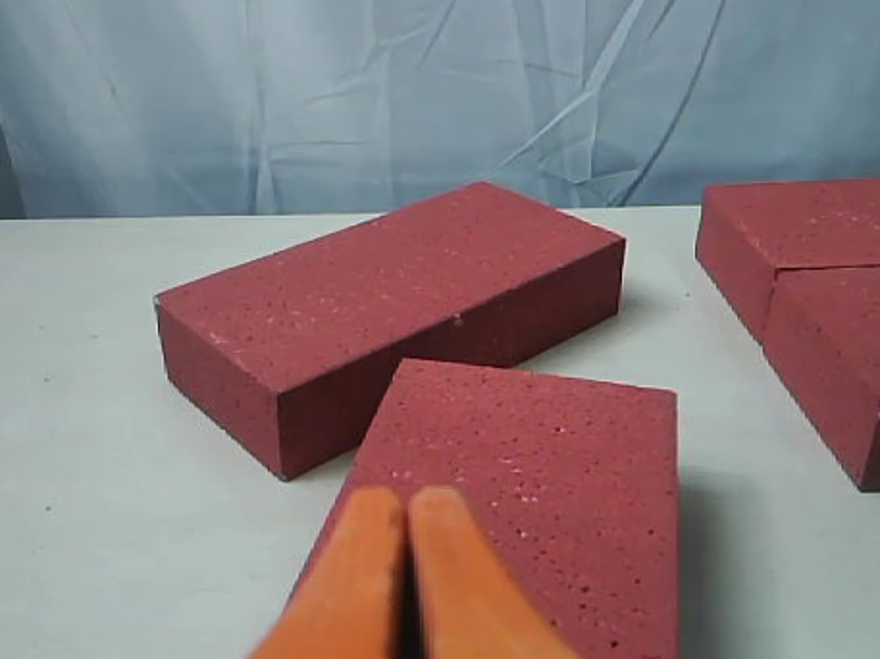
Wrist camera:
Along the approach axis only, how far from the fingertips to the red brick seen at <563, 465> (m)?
For the fingertips to be even with the red brick seen at <563, 465>, the arm must advance 0.216 m.
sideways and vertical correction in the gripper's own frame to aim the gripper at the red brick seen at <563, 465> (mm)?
To line the gripper up with the red brick seen at <563, 465> in its own frame, it should move 62 mm to the right and 109 mm down.
